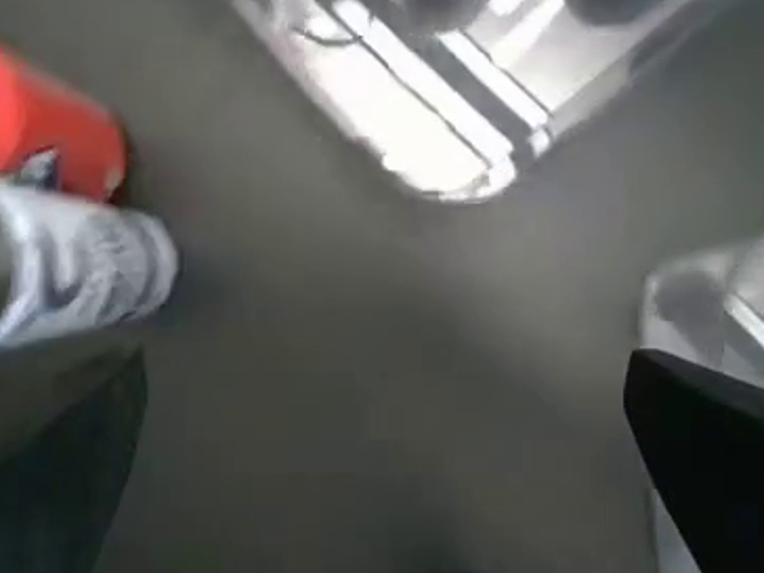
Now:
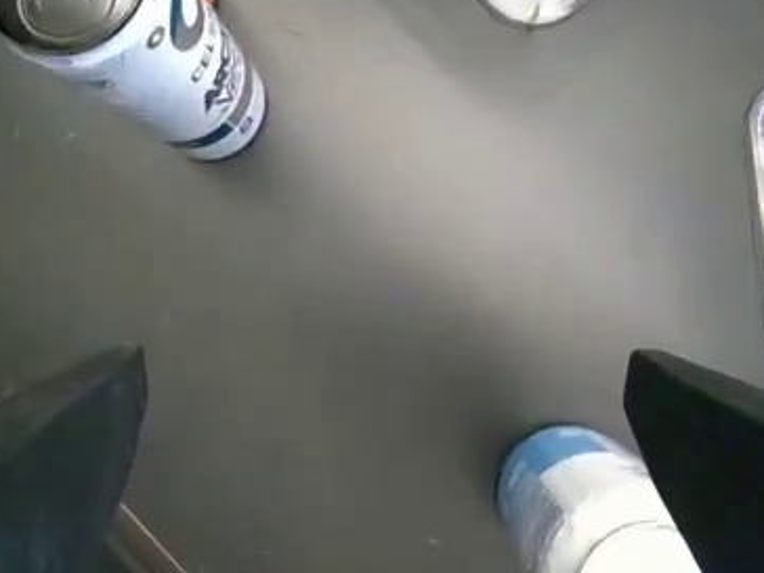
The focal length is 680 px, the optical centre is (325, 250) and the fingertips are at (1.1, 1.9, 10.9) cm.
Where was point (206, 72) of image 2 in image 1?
[94, 302]
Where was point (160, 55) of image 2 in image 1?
[38, 323]
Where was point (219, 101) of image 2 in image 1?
[117, 304]
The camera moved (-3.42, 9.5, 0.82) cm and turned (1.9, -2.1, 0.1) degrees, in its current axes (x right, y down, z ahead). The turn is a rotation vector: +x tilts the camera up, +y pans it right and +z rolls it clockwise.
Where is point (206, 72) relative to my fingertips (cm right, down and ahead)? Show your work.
Match in image 1: (94, 302)
Lens distortion: small
Corrected for the turn = (94, 302) rotated by (-1.9, 2.1, -0.1) degrees = (121, 324)
Disparity in y = 324 - 72 = 252 px
Pixels from centre = 324 - 250 = 74 px
Depth = (focal length * move down - pixels from centre * move ahead) / disparity = (680 * 9.5 - 74 * 0.82) / 252 = (6460 - 60.68) / 252 = 6399.32 / 252 = 25.4 cm
Right of the camera = (x - centre x) * depth / focal length = (206 - 325) * 25.4 / 680 = -4.4 cm
Down from the camera = (y - centre y) * depth / focal length = (72 - 250) * 25.4 / 680 = -6.6 cm
From the fingertips = (right, down, depth) - fingertips = (-4.4, -6.6, 25.4) - (1.1, 1.9, 10.9) = (-5.5, -8.5, 14.5) cm
Between the fingers? no
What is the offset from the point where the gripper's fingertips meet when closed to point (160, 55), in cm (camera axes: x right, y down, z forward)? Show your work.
Match in image 1: (38, 323)
Lens distortion: small
Corrected for the turn = (38, 323) rotated by (-1.9, 2.1, -0.1) degrees = (66, 345)
Disparity in y = 345 - 55 = 290 px
Pixels from centre = 345 - 250 = 95 px
Depth = (focal length * move down - pixels from centre * move ahead) / disparity = (680 * 9.5 - 95 * 0.82) / 290 = (6460 - 77.9) / 290 = 6382.1 / 290 = 22.0 cm
Right of the camera = (x - centre x) * depth / focal length = (160 - 325) * 22.0 / 680 = -5.3 cm
Down from the camera = (y - centre y) * depth / focal length = (55 - 250) * 22.0 / 680 = -6.3 cm
From the fingertips = (right, down, depth) - fingertips = (-5.3, -6.3, 22.0) - (1.1, 1.9, 10.9) = (-6.4, -8.2, 11.1) cm
Between the fingers? no
